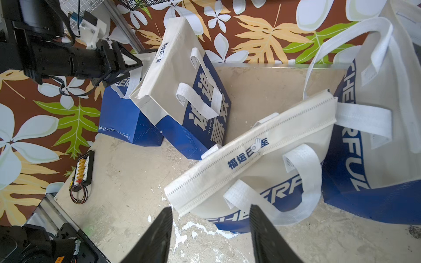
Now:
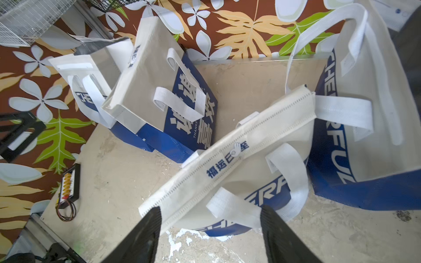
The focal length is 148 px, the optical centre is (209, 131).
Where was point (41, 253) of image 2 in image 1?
[53, 231]
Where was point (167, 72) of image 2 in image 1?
[189, 69]
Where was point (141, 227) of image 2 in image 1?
on the gripper
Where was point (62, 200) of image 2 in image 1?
[75, 184]
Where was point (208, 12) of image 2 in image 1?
[229, 16]
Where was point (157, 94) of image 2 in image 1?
[179, 89]
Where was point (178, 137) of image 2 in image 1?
[194, 132]
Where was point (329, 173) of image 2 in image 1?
[342, 180]
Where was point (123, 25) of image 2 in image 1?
[145, 24]
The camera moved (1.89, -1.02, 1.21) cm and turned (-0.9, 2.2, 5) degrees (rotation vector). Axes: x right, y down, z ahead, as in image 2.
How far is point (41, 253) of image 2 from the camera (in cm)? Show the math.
In image 1: (53, 231)
Lens distortion: small, but non-square pixels can throw off triangulation
Depth ≈ 47.0 cm
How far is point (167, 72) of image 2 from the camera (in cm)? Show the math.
In image 1: (189, 69)
Lens distortion: small
With the camera's turn undone = (189, 69) rotated by (0.9, -2.2, -5) degrees = (178, 68)
Shift in x = 178 - 167 = 11 px
Pixels from centre = 178 - 209 = -31 px
Depth = (focal length · move right - pixels from centre · move ahead) / shift = (148 · 1.89 - (-31) · 1.21) / 11 = (279.72 - (-37.51)) / 11 = 317.23 / 11 = 28.8 cm
